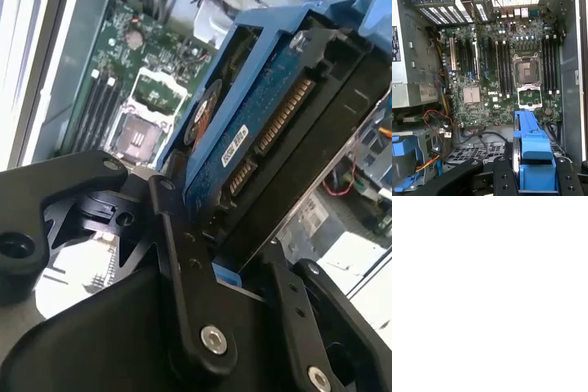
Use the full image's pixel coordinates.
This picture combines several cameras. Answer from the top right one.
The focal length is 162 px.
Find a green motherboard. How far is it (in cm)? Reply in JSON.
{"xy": [501, 81], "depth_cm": 44.8}
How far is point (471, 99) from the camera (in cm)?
44.7
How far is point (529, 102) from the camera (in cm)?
45.4
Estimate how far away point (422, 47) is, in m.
0.364
